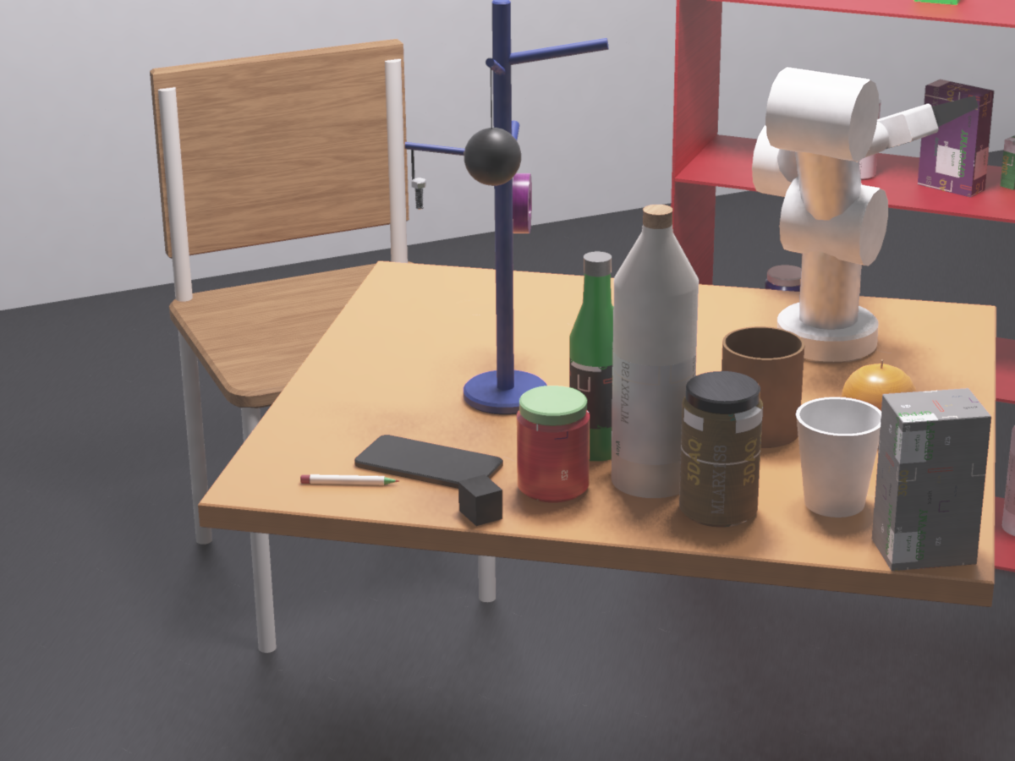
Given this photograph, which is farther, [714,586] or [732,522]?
[714,586]

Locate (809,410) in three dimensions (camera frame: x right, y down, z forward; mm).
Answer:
(319, 32, 2153)

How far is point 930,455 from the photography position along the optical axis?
1.98 m

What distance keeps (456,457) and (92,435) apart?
186.2cm

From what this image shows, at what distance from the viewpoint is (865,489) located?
7.002ft

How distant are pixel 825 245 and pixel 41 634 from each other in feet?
5.04

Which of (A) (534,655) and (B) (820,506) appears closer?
(B) (820,506)

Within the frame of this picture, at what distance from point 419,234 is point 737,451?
284.7 centimetres

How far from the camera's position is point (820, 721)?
3062mm

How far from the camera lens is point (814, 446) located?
210.2cm

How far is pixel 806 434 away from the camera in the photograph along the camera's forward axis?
82.86 inches

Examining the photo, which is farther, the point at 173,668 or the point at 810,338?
the point at 173,668

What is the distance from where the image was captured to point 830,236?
95.52 inches

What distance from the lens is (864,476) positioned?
2.12 metres

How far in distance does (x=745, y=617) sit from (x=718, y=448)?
4.288ft

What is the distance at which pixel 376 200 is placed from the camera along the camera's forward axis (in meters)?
3.45

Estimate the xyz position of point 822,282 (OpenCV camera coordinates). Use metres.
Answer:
(0.381, -0.118, 2.467)
